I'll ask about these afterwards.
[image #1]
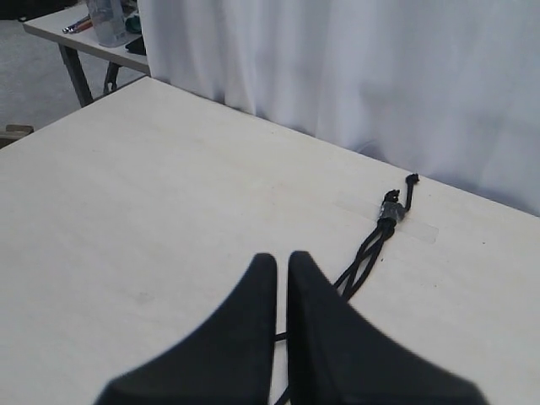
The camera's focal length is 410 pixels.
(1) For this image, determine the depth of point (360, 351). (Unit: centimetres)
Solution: 6.7 cm
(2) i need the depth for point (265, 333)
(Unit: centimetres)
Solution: 7.4 cm
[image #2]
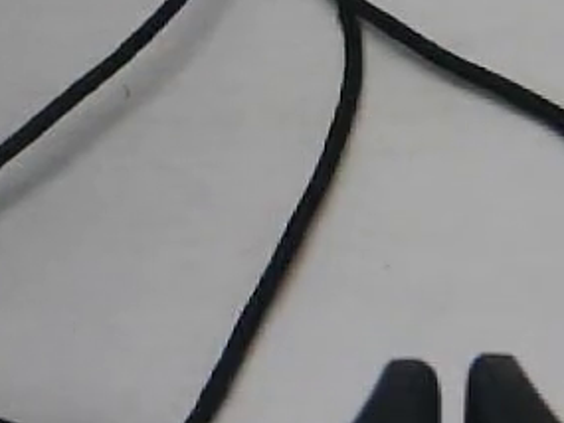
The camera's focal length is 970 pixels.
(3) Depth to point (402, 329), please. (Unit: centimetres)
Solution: 30.0 cm
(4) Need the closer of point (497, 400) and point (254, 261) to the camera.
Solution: Point (497, 400)
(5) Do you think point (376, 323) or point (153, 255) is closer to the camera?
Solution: Point (376, 323)
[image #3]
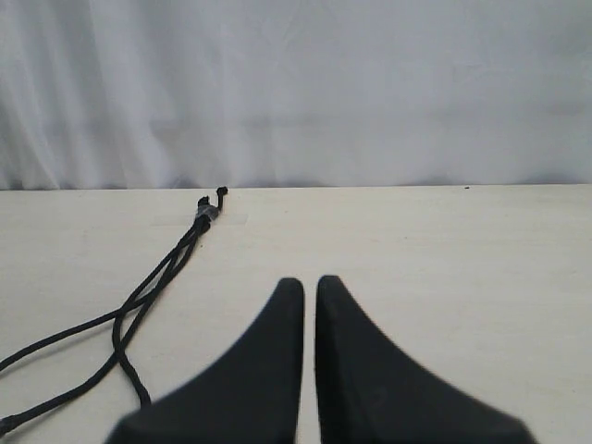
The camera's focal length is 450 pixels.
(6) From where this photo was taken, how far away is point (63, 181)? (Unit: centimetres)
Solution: 81.9 cm
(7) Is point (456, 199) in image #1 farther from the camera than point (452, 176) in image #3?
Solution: Nope
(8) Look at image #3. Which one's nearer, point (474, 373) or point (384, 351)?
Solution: Point (384, 351)
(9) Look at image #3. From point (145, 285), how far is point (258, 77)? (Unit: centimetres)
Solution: 34.6 cm
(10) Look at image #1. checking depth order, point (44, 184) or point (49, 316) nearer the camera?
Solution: Point (49, 316)
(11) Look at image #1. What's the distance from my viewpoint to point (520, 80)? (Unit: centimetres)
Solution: 49.6 cm
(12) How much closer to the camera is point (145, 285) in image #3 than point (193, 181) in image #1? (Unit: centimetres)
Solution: 11.1 cm
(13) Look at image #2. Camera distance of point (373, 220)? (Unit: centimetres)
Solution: 32.6 cm
